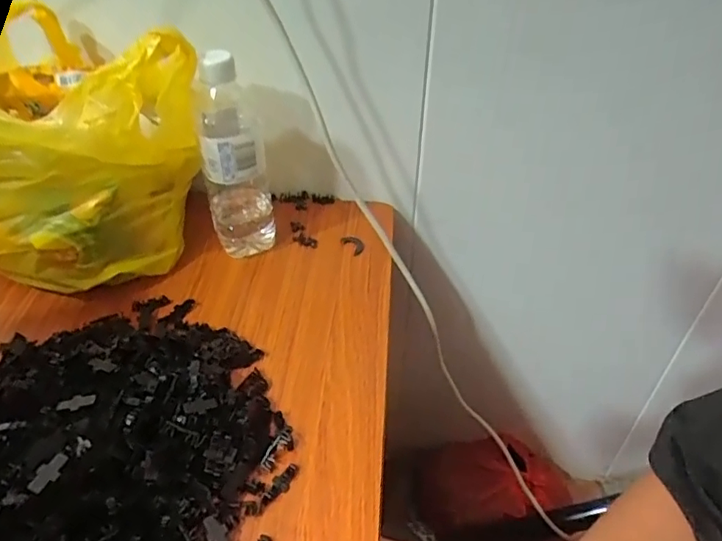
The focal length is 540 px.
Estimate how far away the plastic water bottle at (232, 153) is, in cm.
54.9
